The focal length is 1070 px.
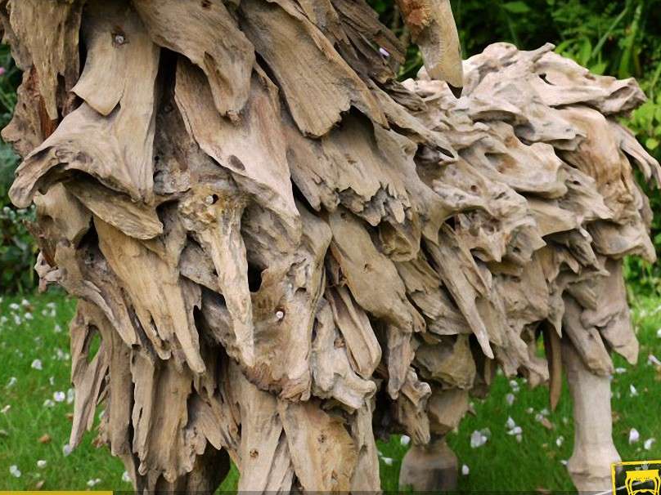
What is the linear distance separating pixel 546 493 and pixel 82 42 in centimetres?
214

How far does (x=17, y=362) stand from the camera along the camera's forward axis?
4450 millimetres

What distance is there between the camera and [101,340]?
1.97 metres

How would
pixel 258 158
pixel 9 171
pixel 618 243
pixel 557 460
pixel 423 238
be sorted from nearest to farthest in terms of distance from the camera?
pixel 258 158 < pixel 423 238 < pixel 618 243 < pixel 557 460 < pixel 9 171

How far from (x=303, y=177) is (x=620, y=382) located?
9.01 feet

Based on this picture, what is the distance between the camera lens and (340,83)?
172 centimetres

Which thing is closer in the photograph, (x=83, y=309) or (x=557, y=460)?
(x=83, y=309)

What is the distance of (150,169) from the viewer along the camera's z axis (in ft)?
5.31

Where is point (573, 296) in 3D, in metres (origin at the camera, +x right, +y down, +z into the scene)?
(0.62, 0.12, 2.71)

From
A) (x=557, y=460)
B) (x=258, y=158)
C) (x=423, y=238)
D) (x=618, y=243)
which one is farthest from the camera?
(x=557, y=460)

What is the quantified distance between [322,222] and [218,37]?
1.14ft

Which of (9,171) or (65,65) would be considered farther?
(9,171)

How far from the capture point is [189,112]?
5.47 feet

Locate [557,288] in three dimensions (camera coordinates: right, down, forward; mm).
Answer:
(554, 101, 2590)

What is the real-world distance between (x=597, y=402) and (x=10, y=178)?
3.49 m

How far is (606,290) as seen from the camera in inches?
108

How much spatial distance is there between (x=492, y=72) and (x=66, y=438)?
2.08 m

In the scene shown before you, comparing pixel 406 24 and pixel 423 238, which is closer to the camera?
pixel 406 24

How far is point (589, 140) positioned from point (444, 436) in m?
1.13

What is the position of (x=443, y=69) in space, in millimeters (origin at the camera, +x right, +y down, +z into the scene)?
(183, -290, 1726)

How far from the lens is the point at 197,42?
1626 millimetres

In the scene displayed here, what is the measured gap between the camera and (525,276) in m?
2.44

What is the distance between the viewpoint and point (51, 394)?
4.23 m
